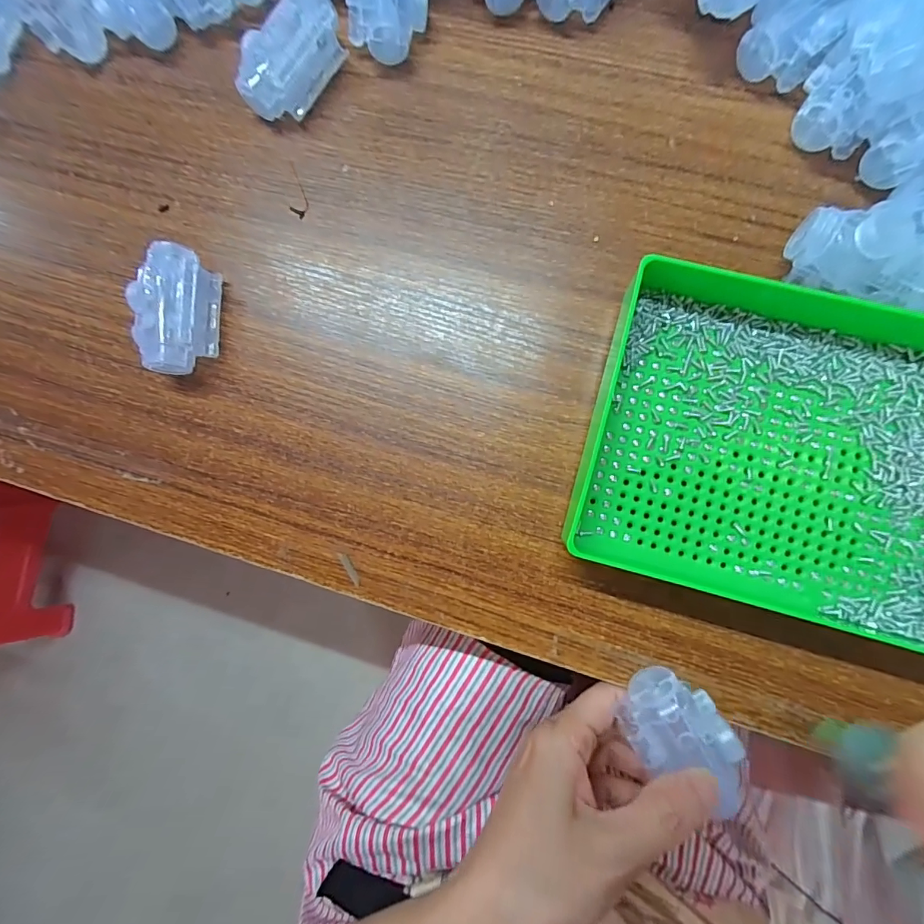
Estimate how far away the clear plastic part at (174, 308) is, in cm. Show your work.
Edge pixels: (174, 242), (174, 376)
Real size ≈ 7.7 cm
Apparent size = 376 - 242 = 134 px
Focal length ≈ 440 px
Distance = focal length * real size / apparent size = 440 * 7.7 / 134 = 25.3 cm
